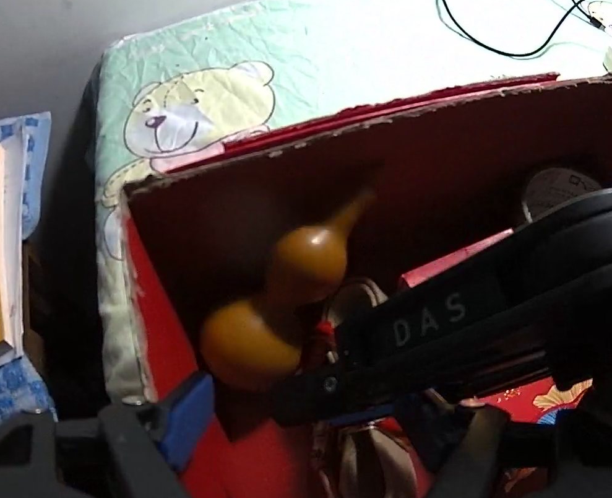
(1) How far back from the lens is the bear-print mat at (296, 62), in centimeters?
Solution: Around 42.9 centimeters.
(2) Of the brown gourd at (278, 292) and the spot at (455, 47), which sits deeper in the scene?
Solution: The spot at (455, 47), it's more distant.
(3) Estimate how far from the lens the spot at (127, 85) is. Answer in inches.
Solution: Looks like 17.0 inches.
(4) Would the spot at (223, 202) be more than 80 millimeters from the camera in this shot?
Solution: Yes
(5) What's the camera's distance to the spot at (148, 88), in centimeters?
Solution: I'd say 42.4 centimeters.
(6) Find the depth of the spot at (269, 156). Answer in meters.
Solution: 0.190 meters.
